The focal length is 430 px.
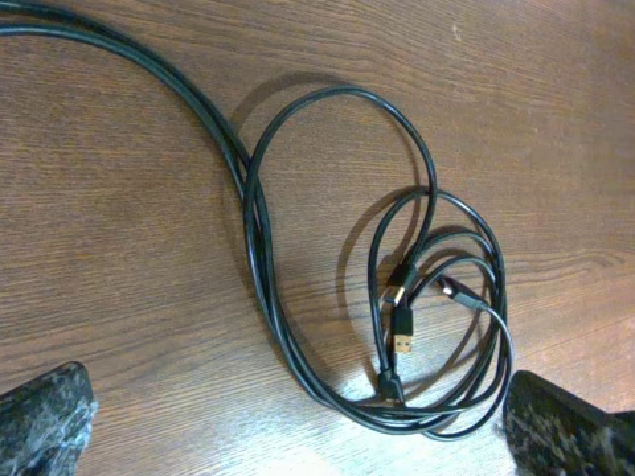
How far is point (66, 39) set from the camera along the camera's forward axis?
19.4 cm

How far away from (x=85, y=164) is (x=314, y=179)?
13.2 cm

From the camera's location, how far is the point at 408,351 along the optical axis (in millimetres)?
313

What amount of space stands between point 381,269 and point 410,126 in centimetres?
10.7

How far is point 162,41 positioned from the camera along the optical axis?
219 millimetres

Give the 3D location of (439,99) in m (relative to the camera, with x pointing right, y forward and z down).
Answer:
(0.097, 0.344, -0.110)

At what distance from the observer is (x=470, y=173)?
0.37 m

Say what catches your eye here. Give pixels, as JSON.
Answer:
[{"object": "cables", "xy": [253, 225]}]

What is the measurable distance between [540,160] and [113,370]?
1.381 feet

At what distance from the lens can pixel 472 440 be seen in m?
0.38

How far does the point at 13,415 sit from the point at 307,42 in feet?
0.85

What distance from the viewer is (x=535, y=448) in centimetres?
8.6

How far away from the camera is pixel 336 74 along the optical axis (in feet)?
0.94

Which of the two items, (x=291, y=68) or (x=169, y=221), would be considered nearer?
(x=169, y=221)

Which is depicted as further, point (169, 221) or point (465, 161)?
point (465, 161)

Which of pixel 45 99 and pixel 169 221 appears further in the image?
pixel 169 221

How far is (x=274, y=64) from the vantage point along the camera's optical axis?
25.8 cm

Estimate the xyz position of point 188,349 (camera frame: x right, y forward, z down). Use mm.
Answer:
(-70, 230, 60)
